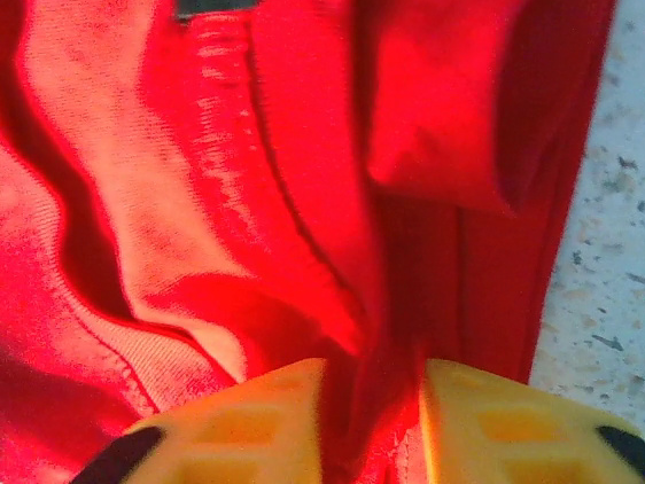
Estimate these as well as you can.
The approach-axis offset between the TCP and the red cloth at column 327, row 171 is 7 millimetres.
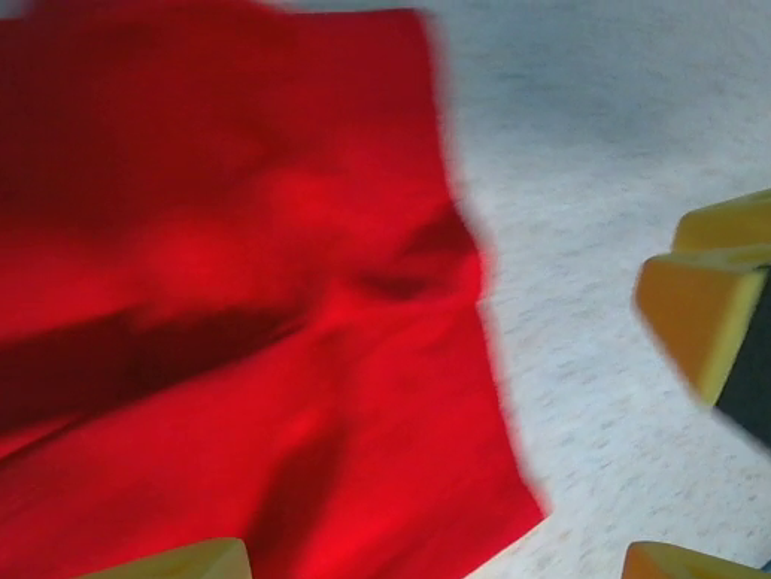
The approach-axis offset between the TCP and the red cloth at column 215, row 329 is 108 millimetres.
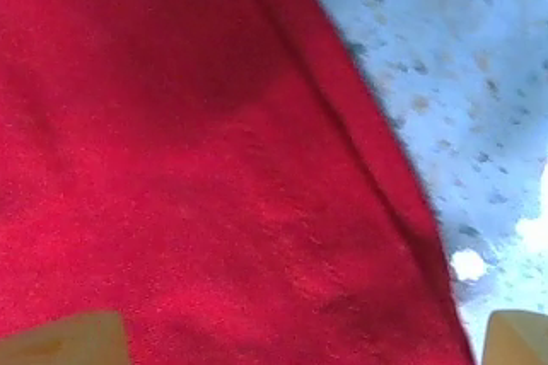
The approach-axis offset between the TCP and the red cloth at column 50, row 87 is 43 millimetres.
